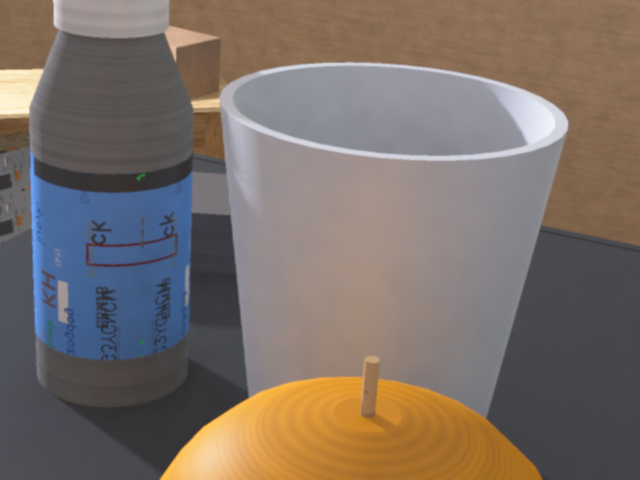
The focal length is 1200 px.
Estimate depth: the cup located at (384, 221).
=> 10.0 in.
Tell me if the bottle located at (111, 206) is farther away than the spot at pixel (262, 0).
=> Nope.
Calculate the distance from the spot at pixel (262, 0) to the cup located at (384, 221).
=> 163.2 in.
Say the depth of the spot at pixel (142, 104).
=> 12.2 in.
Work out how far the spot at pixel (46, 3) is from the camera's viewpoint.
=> 186.6 in.
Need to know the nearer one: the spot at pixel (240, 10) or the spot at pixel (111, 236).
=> The spot at pixel (111, 236).
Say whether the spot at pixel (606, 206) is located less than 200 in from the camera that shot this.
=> Yep.
